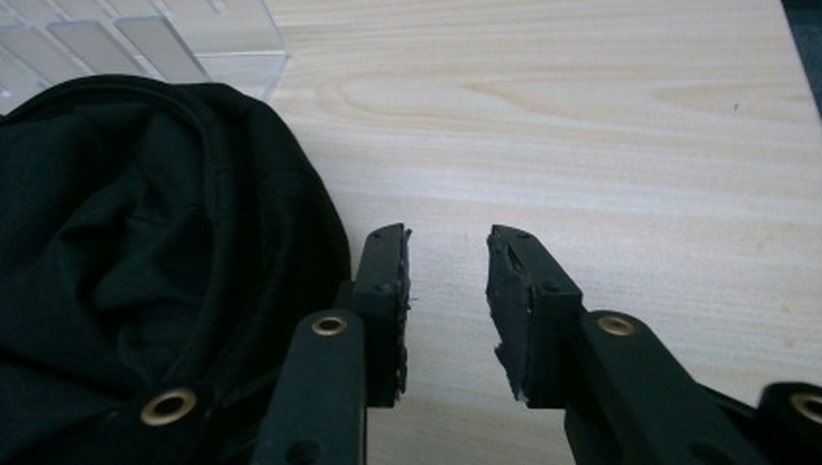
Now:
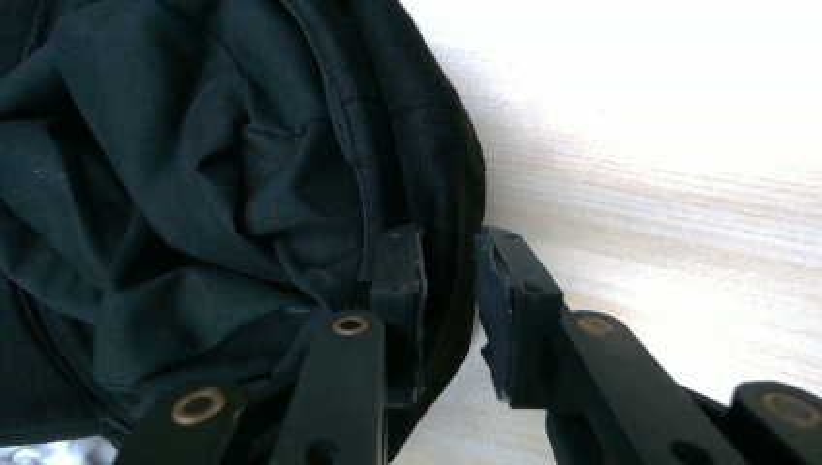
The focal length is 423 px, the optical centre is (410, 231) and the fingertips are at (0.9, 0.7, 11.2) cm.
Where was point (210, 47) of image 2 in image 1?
[125, 167]
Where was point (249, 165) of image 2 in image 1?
[121, 250]
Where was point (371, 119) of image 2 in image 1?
[239, 184]
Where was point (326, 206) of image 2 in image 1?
[188, 283]
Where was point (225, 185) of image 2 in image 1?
[85, 255]
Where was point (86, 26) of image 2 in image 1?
[12, 133]
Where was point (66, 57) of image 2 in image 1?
out of view
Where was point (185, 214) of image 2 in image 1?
[31, 300]
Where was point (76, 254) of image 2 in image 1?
out of view
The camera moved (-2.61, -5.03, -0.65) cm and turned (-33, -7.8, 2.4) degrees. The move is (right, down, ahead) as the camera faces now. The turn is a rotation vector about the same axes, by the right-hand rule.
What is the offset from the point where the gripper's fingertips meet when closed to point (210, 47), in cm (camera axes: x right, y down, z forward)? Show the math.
In image 1: (125, 167)
Lens distortion: small
Without the rotation = (125, 167) rotated by (33, 7.8, -2.4) degrees = (128, -106)
Shift in y = -106 − 47 = -153 px
Pixels from centre = -106 − 231 = -337 px
Depth = (focal length × move down − pixels from centre × move ahead) ÷ shift = (423 × (-5.03) − (-337) × (-0.65)) ÷ (-153) = (-2127.69 − 219.05) ÷ (-153) = -2346.74 ÷ (-153) = 15.3 cm
Right of the camera = (x − centre x) × depth ÷ focal length = (210 − 410) × 15.3 ÷ 423 = -7.2 cm
Down from the camera = (y − centre y) × depth ÷ focal length = (47 − 231) × 15.3 ÷ 423 = -6.7 cm
From the fingertips = (right, down, depth) − fingertips = (-7.2, -6.7, 15.3) − (0.9, 0.7, 11.2) = (-8.1, -7.4, 4.1) cm
Would closing now pinch that exact spot? no
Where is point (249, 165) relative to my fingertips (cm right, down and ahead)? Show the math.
In image 1: (121, 250)
Lens distortion: small
Without the rotation = (121, 250) rotated by (33, 7.8, -2.4) degrees = (162, 5)
Shift in y = 5 − 165 = -160 px
Pixels from centre = 5 − 231 = -226 px
Depth = (focal length × move down − pixels from centre × move ahead) ÷ shift = (423 × (-5.03) − (-226) × (-0.65)) ÷ (-160) = (-2127.69 − 146.9) ÷ (-160) = -2274.59 ÷ (-160) = 14.2 cm
Right of the camera = (x − centre x) × depth ÷ focal length = (249 − 410) × 14.2 ÷ 423 = -5.4 cm
Down from the camera = (y − centre y) × depth ÷ focal length = (165 − 231) × 14.2 ÷ 423 = -2.2 cm
From the fingertips = (right, down, depth) − fingertips = (-5.4, -2.2, 14.2) − (0.9, 0.7, 11.2) = (-6.3, -2.9, 3.0) cm
Would closing now pinch that exact spot? no
